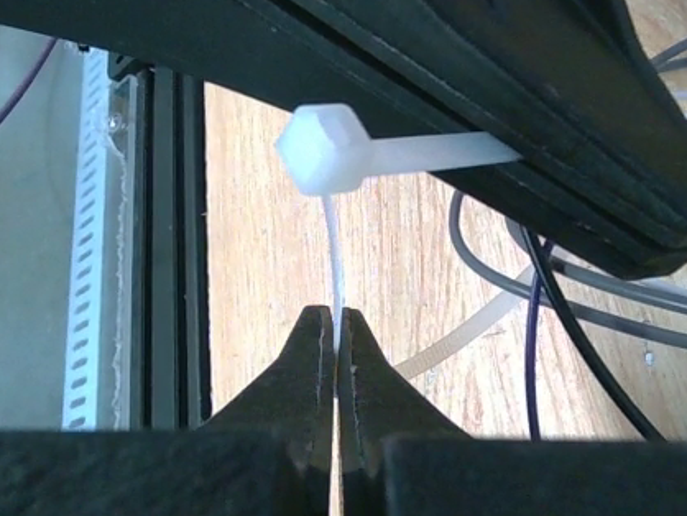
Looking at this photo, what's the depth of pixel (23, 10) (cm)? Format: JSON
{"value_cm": 9.0}

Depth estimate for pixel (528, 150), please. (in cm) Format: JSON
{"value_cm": 7.8}

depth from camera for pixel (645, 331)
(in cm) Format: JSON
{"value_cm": 16.5}

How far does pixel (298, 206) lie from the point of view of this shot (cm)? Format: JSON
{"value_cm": 27.1}

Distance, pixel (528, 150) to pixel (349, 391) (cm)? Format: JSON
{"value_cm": 4.2}

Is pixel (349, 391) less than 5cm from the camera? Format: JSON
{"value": false}

